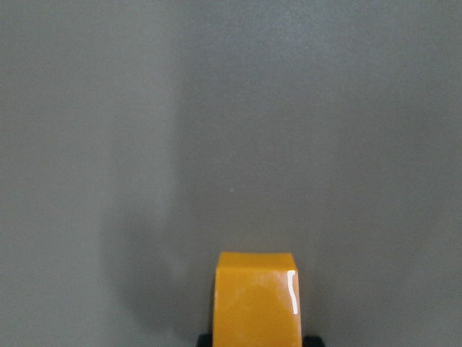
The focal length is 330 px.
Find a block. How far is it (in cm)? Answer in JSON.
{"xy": [257, 298], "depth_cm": 12.4}
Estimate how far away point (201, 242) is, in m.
0.147
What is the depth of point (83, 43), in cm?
14.1
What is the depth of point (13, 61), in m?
0.144
